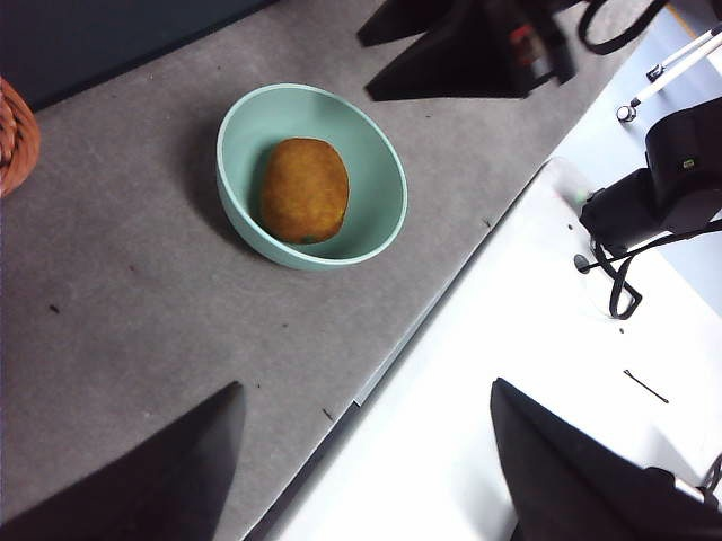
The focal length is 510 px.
Prompt: gap between jaw tips and the bowl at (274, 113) (millimeters)? Leave out the unit.
Response: 255

Prompt: Figure out whether the basket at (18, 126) lies left or right of the hand.
Response: left

Prompt: Tell me the distance from the viewpoint to the basket. In millimeters, please. Leave out the unit.
Response: 224

Prompt: Up-down offset from the TCP line to the basket, per the wrist camera (millimeters)? Leave out the unit. Count up as positive.
Response: 52

